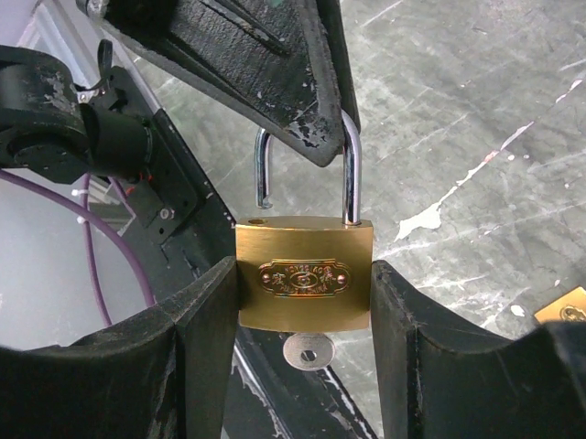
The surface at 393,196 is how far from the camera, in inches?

11.1 in

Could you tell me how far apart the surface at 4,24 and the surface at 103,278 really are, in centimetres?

36.9 cm

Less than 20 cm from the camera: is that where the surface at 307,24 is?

yes

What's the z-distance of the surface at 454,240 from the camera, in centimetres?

25.8 cm

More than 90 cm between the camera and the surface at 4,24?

no

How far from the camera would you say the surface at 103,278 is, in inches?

17.5 in

